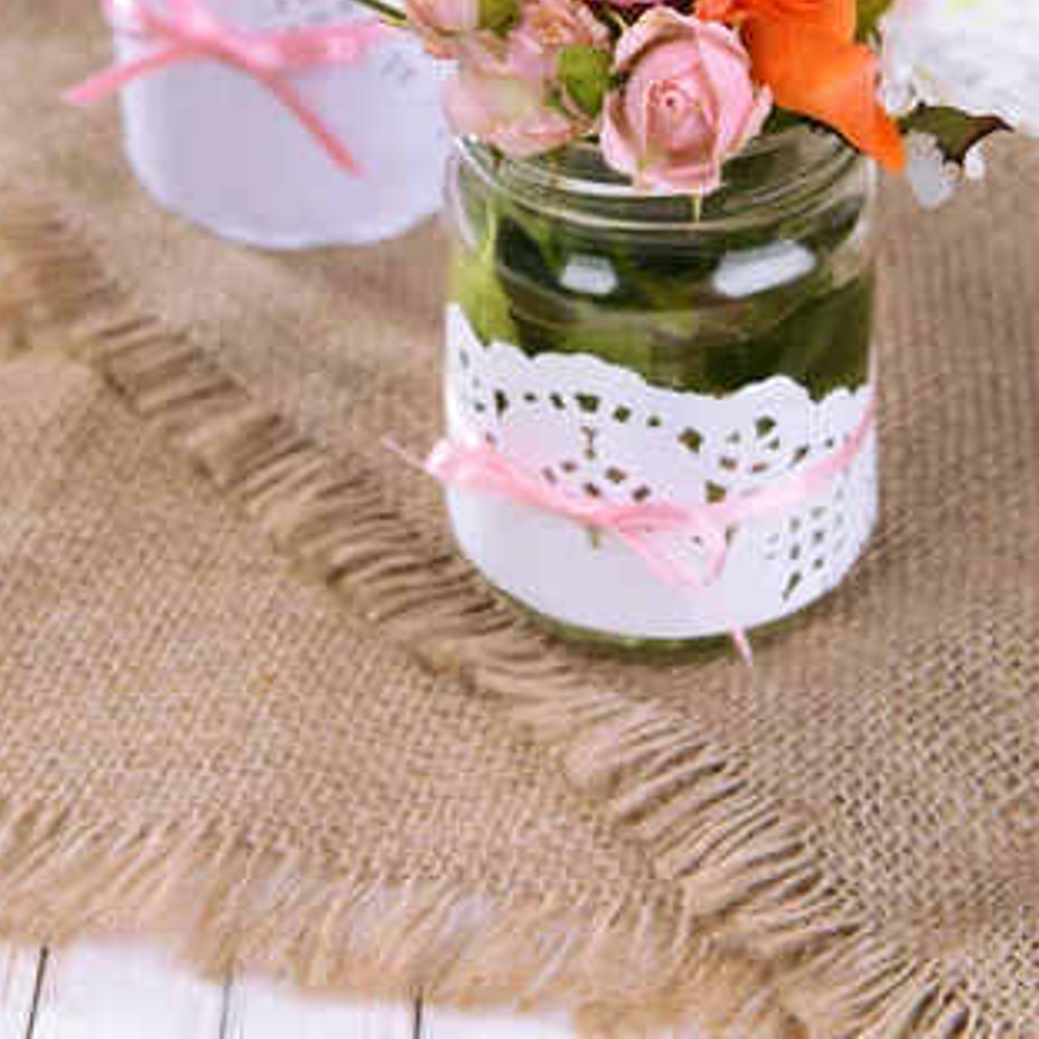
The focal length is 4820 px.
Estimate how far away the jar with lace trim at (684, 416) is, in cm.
81.9
